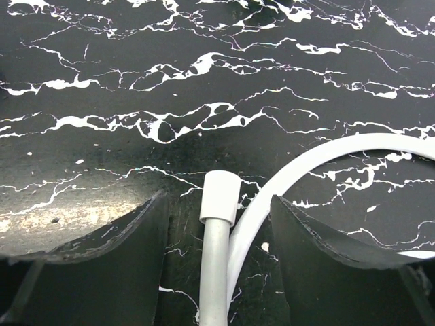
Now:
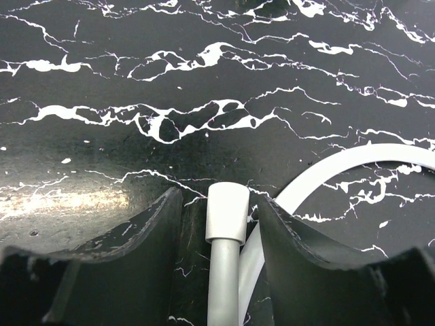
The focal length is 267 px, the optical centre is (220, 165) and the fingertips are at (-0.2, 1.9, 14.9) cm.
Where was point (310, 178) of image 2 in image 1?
[295, 167]
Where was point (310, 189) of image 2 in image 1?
[296, 178]
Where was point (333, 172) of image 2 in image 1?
[318, 162]
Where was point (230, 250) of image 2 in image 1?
[221, 229]
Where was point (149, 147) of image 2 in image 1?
[149, 147]
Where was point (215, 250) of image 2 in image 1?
[208, 229]
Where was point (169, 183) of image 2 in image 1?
[167, 176]
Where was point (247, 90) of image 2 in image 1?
[236, 93]
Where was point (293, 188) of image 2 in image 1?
[278, 177]
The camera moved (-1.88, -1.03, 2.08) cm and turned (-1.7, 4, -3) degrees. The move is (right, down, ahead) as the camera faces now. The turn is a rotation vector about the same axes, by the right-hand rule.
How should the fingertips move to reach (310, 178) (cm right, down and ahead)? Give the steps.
Match in image 1: (295, 167)
Lens distortion: small
With the camera's turn undone = (295, 167) rotated by (1.7, -4, 3) degrees = (275, 162)
Shift in x = 275 - 310 = -35 px
Pixels from centre = 275 - 220 = 55 px
Depth = (focal length · move right - pixels from centre · move ahead) / shift = (267 · (-1.88) - 55 · 2.08) / (-35) = (-501.96 - 114.4) / (-35) = -616.36 / (-35) = 17.6 cm
Right of the camera = (x - centre x) · depth / focal length = (310 - 220) · 17.6 / 267 = 5.9 cm
Down from the camera = (y - centre y) · depth / focal length = (178 - 165) · 17.6 / 267 = 0.9 cm
Offset = (right, down, depth) - fingertips = (5.9, 0.9, 17.6) - (-0.2, 1.9, 14.9) = (6.1, -1.0, 2.7) cm
Would closing now pinch that exact spot? no
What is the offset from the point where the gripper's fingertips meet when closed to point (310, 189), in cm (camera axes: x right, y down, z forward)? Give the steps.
Match in image 1: (296, 178)
Lens distortion: small
With the camera's turn undone = (296, 178) rotated by (1.7, -4, 3) degrees = (276, 173)
Shift in x = 276 - 310 = -34 px
Pixels from centre = 276 - 220 = 56 px
Depth = (focal length · move right - pixels from centre · move ahead) / shift = (267 · (-1.88) - 56 · 2.08) / (-34) = (-501.96 - 116.48) / (-34) = -618.44 / (-34) = 18.2 cm
Right of the camera = (x - centre x) · depth / focal length = (310 - 220) · 18.2 / 267 = 6.1 cm
Down from the camera = (y - centre y) · depth / focal length = (189 - 165) · 18.2 / 267 = 1.6 cm
Offset = (right, down, depth) - fingertips = (6.1, 1.6, 18.2) - (-0.2, 1.9, 14.9) = (6.3, -0.3, 3.3) cm
Would closing now pinch that exact spot? no
